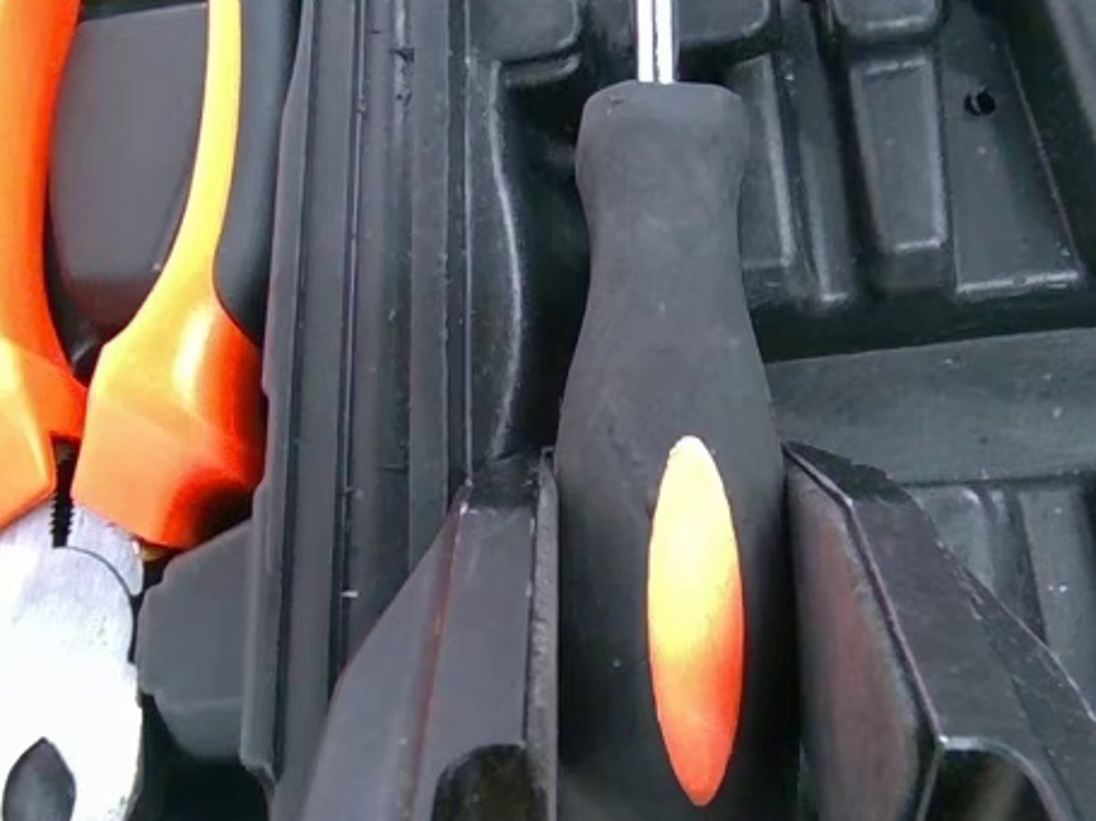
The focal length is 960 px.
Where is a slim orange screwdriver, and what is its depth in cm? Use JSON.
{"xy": [675, 571], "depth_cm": 7.8}
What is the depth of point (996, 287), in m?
0.104
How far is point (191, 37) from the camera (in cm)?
13.0
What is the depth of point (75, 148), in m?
0.128
